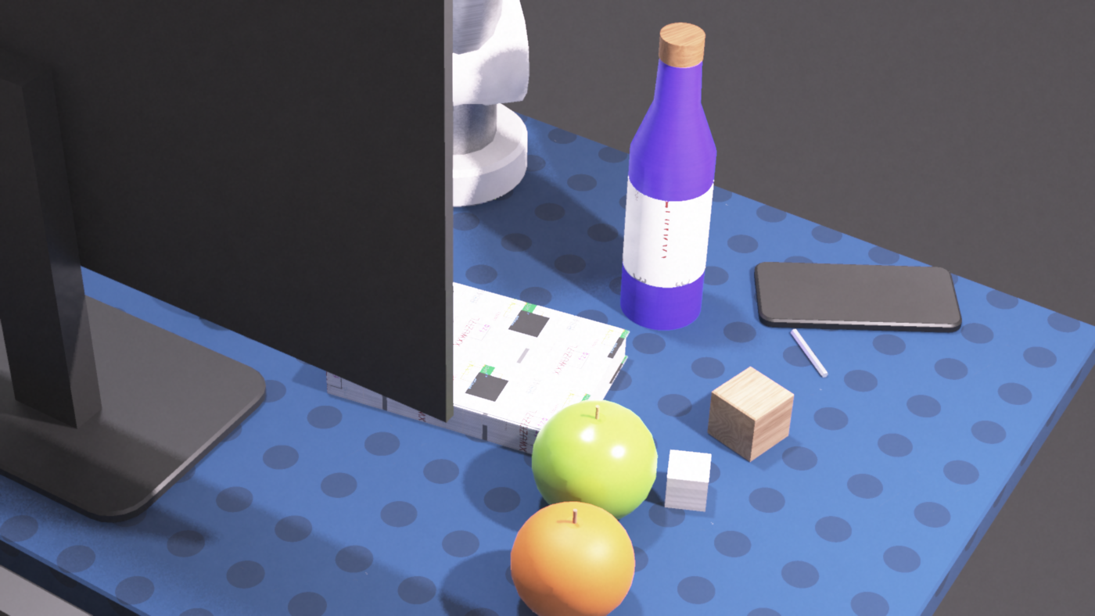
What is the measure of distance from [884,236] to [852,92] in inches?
14.43

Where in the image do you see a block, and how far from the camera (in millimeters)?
(750, 413), 1310 millimeters

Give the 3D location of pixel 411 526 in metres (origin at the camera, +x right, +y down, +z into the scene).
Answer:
(-0.088, 0.141, 1.274)

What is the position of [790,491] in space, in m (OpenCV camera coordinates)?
(0.161, 0.122, 1.310)

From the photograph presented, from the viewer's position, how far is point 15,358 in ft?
4.32

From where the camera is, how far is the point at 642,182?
1367mm

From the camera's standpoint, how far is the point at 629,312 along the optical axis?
4.734ft

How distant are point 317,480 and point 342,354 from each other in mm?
158

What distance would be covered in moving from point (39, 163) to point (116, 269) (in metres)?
0.09

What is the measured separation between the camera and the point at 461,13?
1448 millimetres

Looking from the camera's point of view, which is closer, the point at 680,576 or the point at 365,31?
the point at 365,31

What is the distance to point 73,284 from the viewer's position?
1.26 metres

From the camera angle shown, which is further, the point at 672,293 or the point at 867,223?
the point at 867,223

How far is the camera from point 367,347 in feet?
3.80

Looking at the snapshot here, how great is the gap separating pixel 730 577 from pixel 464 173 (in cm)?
43.3

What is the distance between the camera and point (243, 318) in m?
1.21

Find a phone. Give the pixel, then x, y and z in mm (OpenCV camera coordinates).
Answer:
(856, 297), at (229, -8, 1462)

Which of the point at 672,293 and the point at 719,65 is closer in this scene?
the point at 672,293

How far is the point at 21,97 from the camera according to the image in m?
1.16
